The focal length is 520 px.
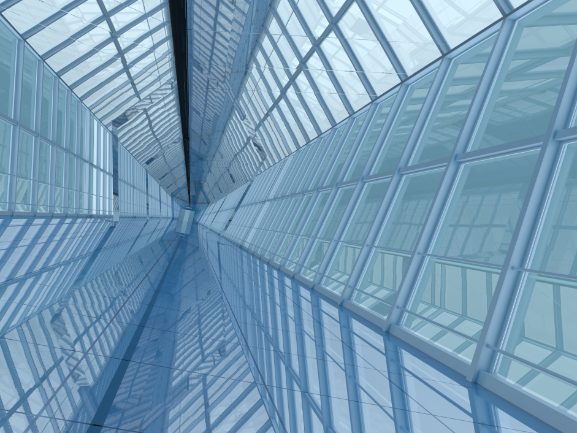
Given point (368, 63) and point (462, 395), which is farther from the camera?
point (368, 63)

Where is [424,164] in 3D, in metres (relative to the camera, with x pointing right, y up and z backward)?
(2.06, 0.78, -8.02)

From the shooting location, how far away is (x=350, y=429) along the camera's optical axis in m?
2.94

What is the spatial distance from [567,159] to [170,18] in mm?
42565

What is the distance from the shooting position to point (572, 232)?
137ft

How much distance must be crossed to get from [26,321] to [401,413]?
7.63 ft

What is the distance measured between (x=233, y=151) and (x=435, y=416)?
20779mm

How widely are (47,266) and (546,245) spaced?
133 ft

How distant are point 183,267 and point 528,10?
6.80m

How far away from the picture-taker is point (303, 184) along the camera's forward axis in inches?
1166

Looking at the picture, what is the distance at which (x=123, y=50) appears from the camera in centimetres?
1041

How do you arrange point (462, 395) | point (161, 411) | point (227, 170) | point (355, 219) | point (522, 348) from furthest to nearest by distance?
point (522, 348), point (227, 170), point (355, 219), point (462, 395), point (161, 411)

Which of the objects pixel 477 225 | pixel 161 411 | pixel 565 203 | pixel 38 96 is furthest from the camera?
pixel 565 203

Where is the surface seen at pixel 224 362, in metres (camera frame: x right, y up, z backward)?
(-0.41, -0.86, -3.68)

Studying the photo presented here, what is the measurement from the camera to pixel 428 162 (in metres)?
7.88

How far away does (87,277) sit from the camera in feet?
19.6

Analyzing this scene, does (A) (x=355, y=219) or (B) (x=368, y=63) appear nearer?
(B) (x=368, y=63)

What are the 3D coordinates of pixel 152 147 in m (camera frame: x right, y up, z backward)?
(-7.32, 3.59, -28.20)

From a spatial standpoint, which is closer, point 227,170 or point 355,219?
point 355,219

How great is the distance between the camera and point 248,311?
19.8 feet

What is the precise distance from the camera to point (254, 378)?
347 cm

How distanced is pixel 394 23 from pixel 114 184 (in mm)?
19845

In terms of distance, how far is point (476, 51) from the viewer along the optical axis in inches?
1573
